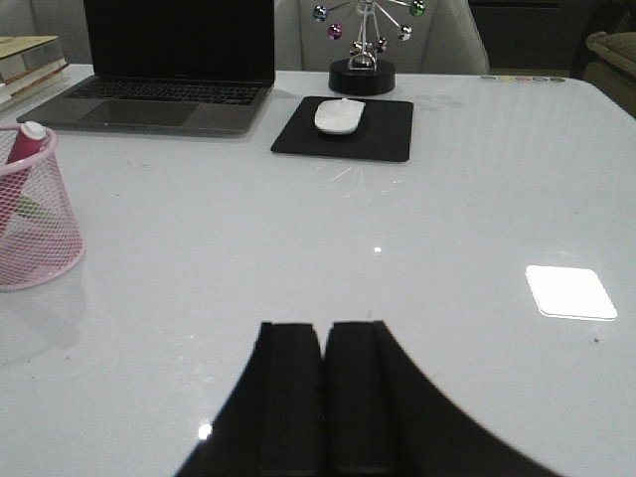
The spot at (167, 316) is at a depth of 34.8 cm.
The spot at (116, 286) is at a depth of 37.5 cm.
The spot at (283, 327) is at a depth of 11.4 cm.
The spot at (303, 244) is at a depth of 42.2 cm.
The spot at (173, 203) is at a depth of 47.9 cm.
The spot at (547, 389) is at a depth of 29.6 cm.
